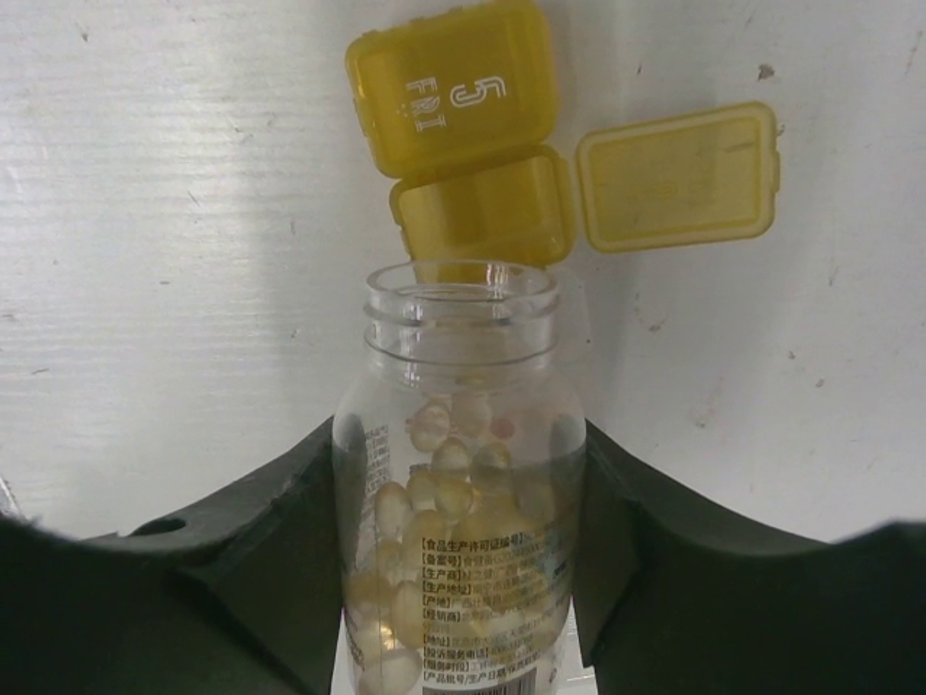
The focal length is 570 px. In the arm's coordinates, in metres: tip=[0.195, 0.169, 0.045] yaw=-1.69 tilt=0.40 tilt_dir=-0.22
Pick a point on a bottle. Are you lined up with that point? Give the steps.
Bottle: at (460, 426)
Where the gripper would land: (459, 418)
Error right in the picture ≈ -0.001 m
Error up in the picture ≈ 0.029 m
Picture right, in the arm's axes = (cos(yaw), sin(yaw)) = (cos(-1.69), sin(-1.69)) = (-0.119, -0.993)
Picture up, in the arm's axes = (-sin(yaw), cos(yaw)) = (0.993, -0.119)
Move = error right · picture right + error up · picture up = -0.001 · (-0.119, -0.993) + 0.029 · (0.993, -0.119) = (0.029, -0.002) m
Target = tip + move = (0.195, 0.169) + (0.029, -0.002) = (0.224, 0.167) m
Length of the move = √(0.029² + (-0.002)²) = 0.029 m
Lined up (within 0.02 m)? 0.029 ≥ 0.02, so no
